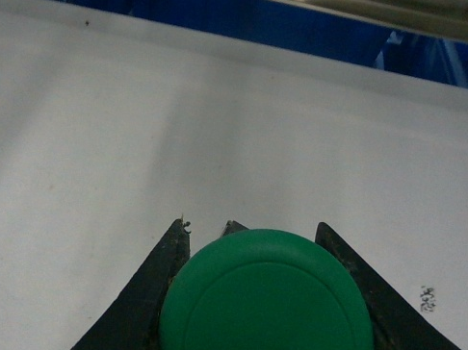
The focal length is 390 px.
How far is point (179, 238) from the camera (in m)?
0.09
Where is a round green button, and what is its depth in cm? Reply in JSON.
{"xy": [261, 298], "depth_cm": 6.7}
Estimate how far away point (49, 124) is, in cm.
32.4
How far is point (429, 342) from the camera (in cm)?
6.4
